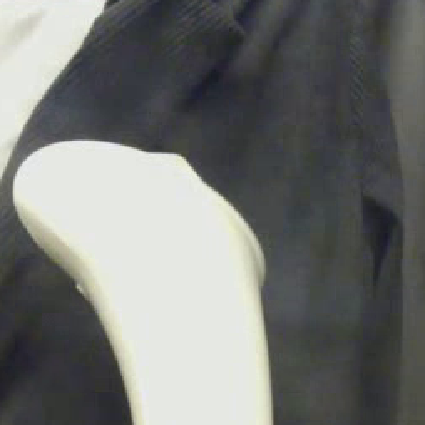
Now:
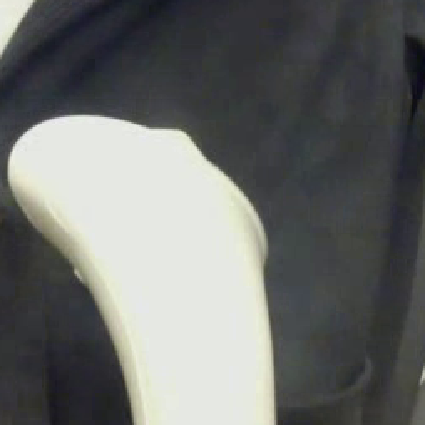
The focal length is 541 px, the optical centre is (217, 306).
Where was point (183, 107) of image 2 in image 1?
hidden
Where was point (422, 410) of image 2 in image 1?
out of view
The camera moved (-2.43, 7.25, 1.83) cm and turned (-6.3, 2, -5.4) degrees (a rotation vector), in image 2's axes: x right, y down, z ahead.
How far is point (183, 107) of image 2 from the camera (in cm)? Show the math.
In image 1: hidden, so can't triangulate
Estimated depth ≈ 19.5 cm
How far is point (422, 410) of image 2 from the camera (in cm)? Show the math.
In image 1: out of view, so can't triangulate
Estimated depth ≈ 84.5 cm
